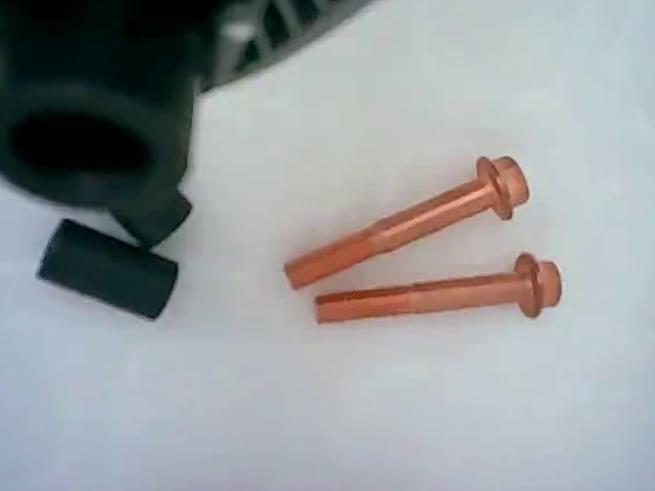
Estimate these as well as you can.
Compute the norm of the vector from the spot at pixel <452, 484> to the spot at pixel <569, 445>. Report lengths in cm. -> roughly 6.8 centimetres
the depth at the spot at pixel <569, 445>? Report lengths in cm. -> roughly 28.7 centimetres
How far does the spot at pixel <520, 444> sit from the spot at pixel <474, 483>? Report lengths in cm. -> roughly 3.3 centimetres
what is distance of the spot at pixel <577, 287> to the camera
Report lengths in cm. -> roughly 30.3 centimetres
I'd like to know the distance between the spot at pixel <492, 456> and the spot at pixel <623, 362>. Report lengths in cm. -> roughly 9.1 centimetres
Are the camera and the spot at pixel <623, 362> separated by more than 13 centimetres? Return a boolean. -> true
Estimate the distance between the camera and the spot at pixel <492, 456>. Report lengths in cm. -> roughly 29.2 centimetres
